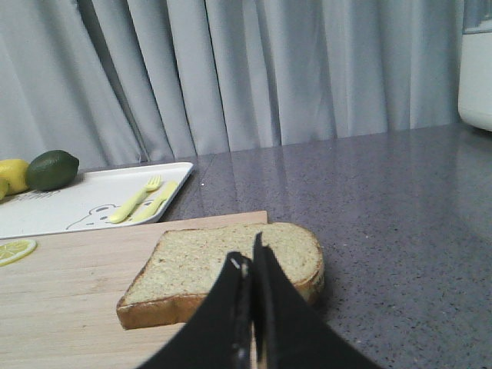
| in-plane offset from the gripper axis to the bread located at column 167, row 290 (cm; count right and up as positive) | -5.6, -9.5 |
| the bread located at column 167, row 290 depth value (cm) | 26.2 |
